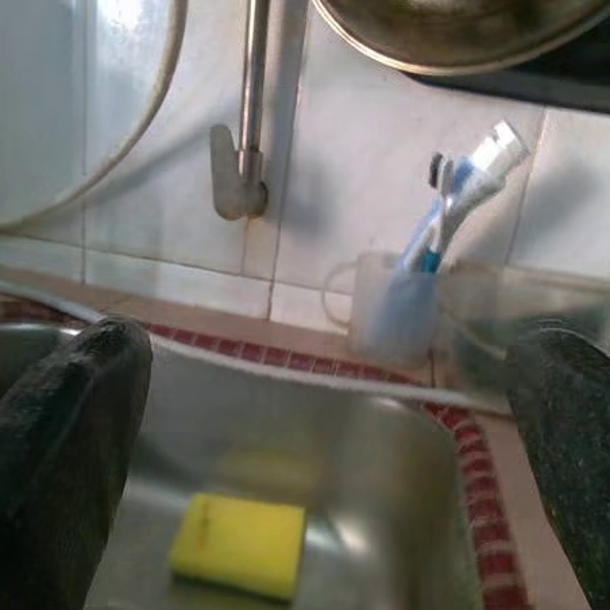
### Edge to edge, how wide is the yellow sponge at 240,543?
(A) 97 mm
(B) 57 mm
(A)

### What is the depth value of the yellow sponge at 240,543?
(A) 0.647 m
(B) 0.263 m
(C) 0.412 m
(C)

